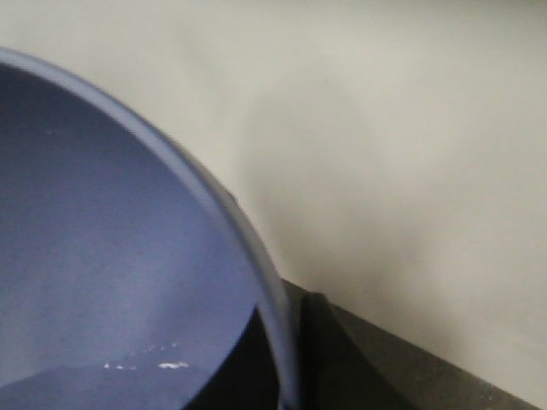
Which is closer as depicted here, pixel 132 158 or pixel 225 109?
pixel 132 158

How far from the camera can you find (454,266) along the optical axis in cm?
33.4

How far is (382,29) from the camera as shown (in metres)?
0.276

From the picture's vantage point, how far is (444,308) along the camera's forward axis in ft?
1.176

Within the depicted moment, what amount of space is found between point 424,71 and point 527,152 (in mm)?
72

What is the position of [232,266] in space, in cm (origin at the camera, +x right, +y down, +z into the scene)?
(-1.2, 1.8, 14.4)

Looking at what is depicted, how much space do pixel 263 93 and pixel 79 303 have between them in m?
0.217

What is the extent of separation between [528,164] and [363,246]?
13.4 centimetres

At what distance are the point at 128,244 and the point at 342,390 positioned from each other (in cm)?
10.1

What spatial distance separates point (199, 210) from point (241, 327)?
36 millimetres

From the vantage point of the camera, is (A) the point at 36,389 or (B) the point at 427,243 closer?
(A) the point at 36,389

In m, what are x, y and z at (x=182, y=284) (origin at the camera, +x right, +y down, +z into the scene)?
(-0.028, 0.024, 0.154)

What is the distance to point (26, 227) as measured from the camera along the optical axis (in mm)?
161

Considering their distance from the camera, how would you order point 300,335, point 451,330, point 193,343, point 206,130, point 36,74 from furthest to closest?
point 206,130 → point 451,330 → point 193,343 → point 36,74 → point 300,335

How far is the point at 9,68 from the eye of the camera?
0.125 m

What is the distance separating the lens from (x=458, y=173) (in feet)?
0.974

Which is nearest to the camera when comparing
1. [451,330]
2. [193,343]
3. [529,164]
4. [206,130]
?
[193,343]

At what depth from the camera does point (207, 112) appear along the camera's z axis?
383mm

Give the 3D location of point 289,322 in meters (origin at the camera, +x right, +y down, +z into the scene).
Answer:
(0.003, 0.025, 0.105)

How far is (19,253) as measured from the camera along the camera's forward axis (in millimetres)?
164

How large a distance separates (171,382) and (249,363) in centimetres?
8.1

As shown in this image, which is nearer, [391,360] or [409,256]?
[409,256]

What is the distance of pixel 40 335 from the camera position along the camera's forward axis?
0.166 m
